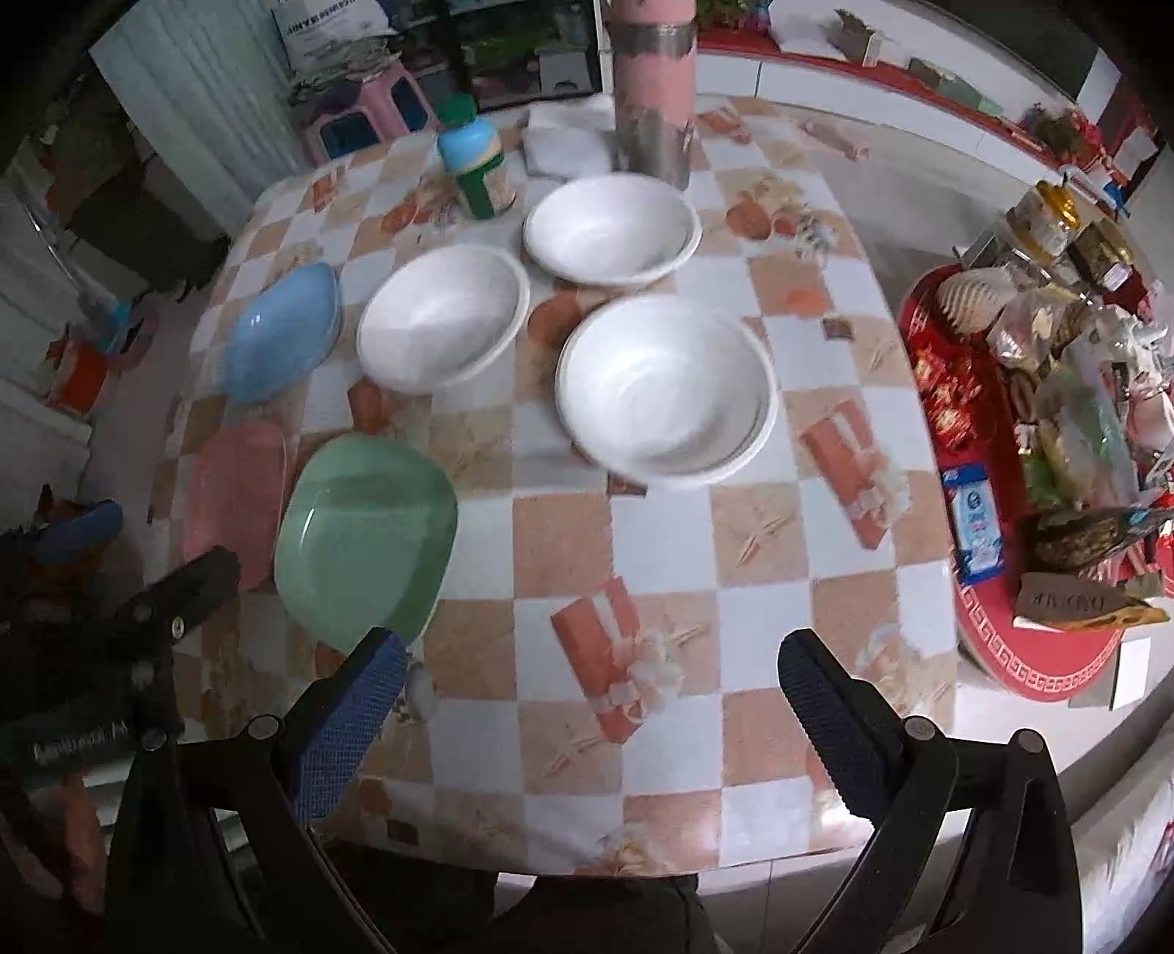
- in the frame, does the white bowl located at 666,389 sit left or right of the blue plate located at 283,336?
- right
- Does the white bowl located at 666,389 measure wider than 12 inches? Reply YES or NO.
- NO
